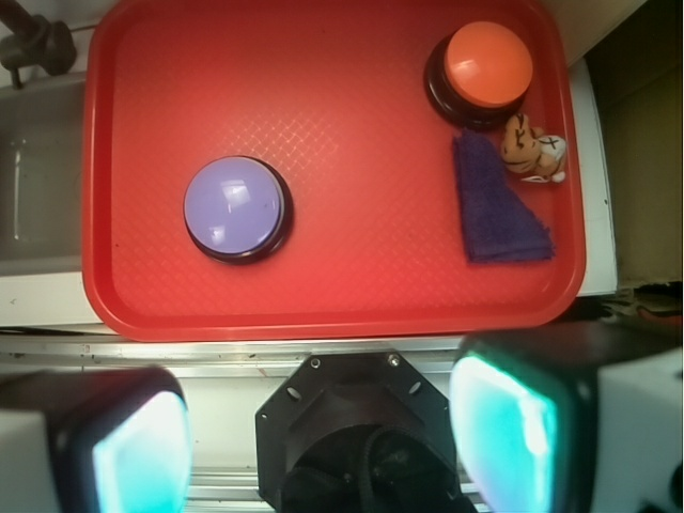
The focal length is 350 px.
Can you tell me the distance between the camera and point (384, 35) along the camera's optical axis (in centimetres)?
30.4

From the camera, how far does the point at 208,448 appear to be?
0.301 meters

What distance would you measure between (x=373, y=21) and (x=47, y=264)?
0.376m

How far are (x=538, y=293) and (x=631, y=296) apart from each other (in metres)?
0.091

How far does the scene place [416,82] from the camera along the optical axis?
11.94 inches

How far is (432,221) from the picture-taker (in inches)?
11.80

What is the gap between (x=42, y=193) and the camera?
0.320 meters

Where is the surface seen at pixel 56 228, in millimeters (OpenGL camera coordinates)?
(-255, 32, -319)

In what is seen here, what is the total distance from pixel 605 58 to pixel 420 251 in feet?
0.797

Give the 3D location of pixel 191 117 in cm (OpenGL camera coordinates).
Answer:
(-11.5, 12.5, -30.0)

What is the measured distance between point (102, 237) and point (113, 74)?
0.150 metres

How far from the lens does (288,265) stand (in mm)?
297

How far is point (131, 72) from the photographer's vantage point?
0.302 metres

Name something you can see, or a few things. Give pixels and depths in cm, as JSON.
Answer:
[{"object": "orange button", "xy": [488, 64], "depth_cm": 26.6}, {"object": "red tray", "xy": [127, 290], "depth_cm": 29.7}, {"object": "purple cloth", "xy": [497, 206], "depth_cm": 28.4}, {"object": "purple button", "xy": [234, 206], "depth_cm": 26.5}, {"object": "striped plush toy", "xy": [533, 148], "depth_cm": 26.8}]

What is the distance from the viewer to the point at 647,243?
0.275 meters
